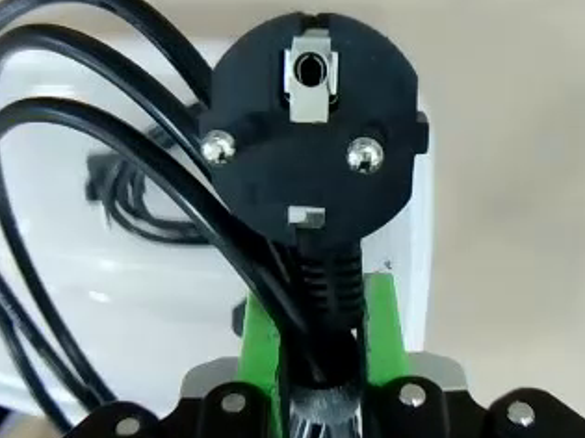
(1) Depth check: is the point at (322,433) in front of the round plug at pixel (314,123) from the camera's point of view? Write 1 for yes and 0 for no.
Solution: 0
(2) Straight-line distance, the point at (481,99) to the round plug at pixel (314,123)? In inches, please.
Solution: 10.7
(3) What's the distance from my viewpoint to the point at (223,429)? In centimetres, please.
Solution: 10.1
